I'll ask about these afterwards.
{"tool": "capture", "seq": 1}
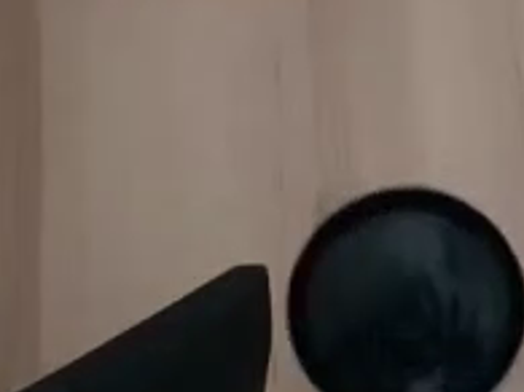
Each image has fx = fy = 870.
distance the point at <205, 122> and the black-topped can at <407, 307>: 191 mm
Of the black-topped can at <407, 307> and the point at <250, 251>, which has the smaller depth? the black-topped can at <407, 307>
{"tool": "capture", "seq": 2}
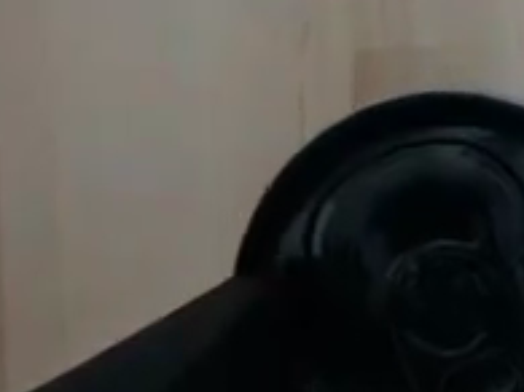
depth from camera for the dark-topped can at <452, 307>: 106 mm
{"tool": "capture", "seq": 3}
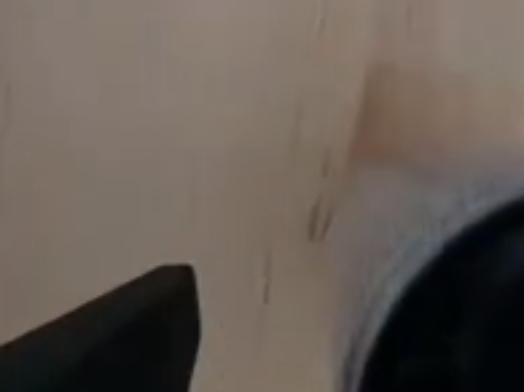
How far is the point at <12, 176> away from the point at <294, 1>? 86 mm
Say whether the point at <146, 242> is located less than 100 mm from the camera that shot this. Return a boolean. false
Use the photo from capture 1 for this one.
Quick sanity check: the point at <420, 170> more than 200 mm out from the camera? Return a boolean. true
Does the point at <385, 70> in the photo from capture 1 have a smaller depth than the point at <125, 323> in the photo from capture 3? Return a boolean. false
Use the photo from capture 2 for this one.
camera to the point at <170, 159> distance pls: 274 mm
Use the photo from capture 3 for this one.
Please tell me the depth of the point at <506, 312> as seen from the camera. 98 mm
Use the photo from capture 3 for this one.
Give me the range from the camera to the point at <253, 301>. 244 mm
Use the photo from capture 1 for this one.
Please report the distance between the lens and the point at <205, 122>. 371 mm
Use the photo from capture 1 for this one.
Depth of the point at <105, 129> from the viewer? 376 mm
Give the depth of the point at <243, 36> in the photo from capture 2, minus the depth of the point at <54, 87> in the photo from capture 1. -115 mm
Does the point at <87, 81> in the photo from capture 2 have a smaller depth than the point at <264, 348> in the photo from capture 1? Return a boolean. false
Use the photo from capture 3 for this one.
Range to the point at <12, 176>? 244 mm
